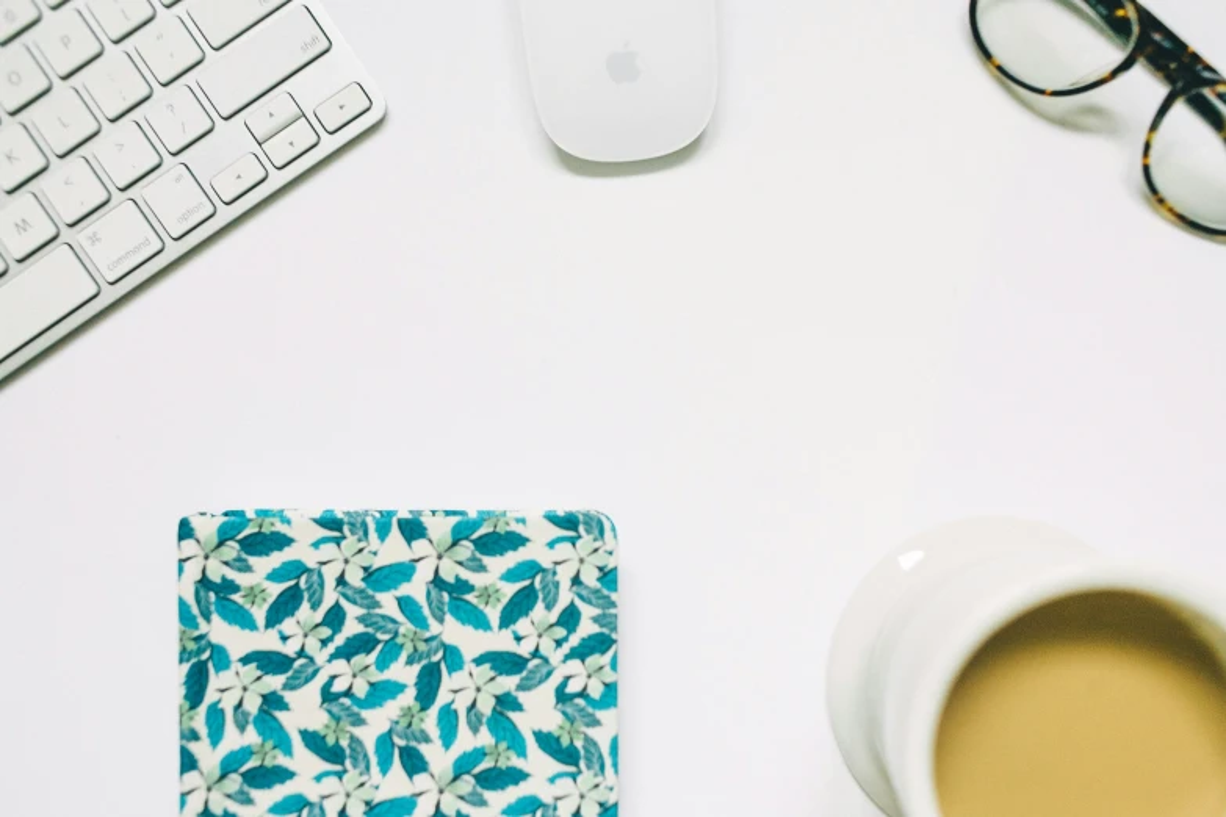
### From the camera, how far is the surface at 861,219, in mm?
448 mm.

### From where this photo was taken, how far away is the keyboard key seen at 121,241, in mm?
437 mm.

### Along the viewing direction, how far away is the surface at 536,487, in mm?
447 mm.

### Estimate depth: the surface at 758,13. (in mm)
448 mm.

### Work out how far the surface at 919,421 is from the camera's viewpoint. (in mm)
447 mm.

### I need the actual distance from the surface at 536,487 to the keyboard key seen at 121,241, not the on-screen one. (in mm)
142 mm.

